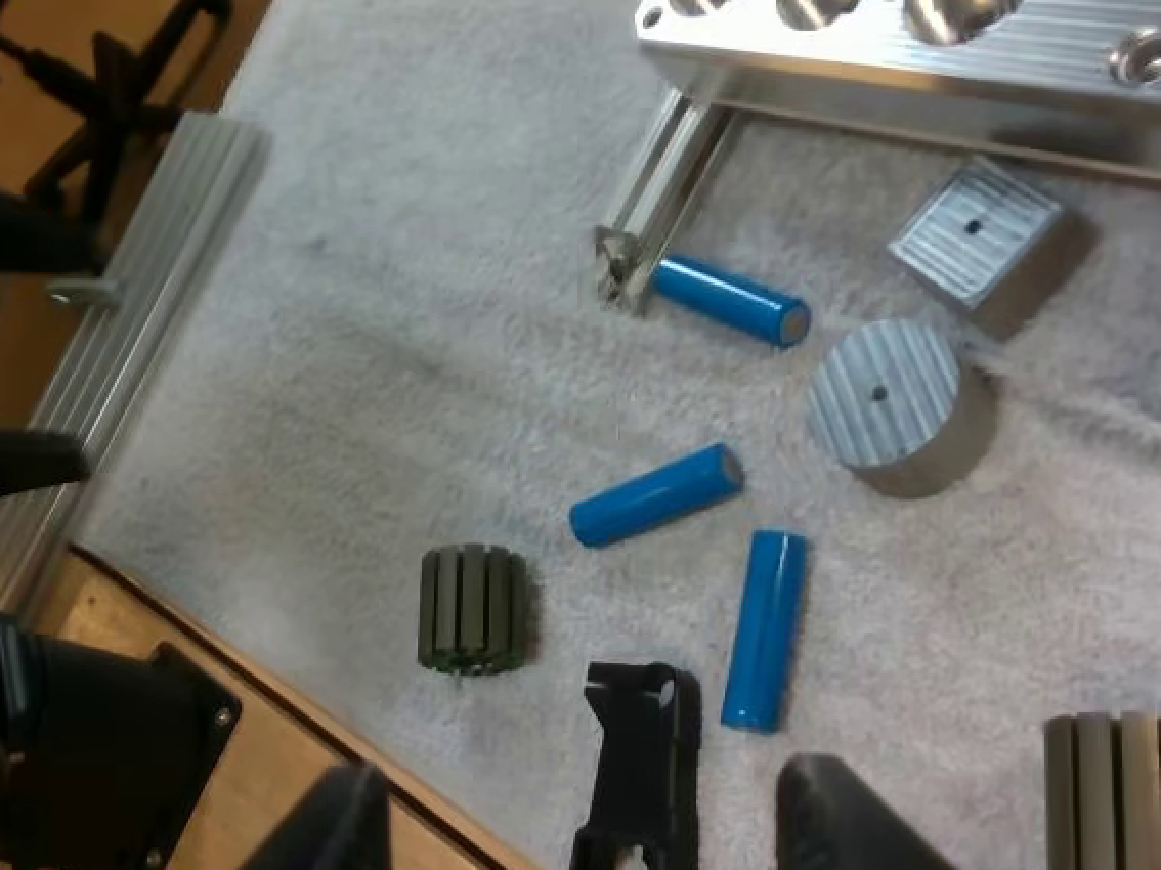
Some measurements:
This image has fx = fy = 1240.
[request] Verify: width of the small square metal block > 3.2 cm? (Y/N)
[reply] Y
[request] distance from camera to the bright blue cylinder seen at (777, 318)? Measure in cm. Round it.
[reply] 44 cm
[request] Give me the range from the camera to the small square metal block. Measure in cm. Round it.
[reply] 38 cm
